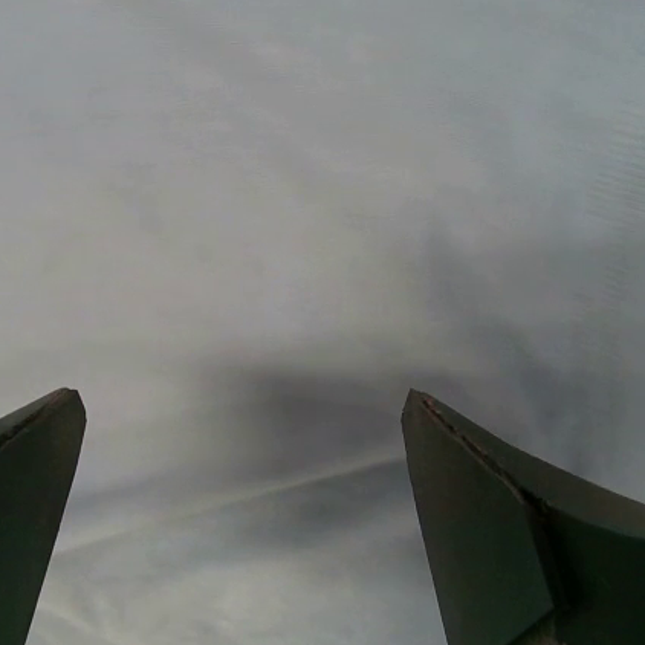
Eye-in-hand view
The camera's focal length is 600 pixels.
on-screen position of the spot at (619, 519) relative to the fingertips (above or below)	below
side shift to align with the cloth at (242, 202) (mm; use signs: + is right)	-3
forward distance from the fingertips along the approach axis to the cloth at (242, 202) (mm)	87
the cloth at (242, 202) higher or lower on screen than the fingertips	higher
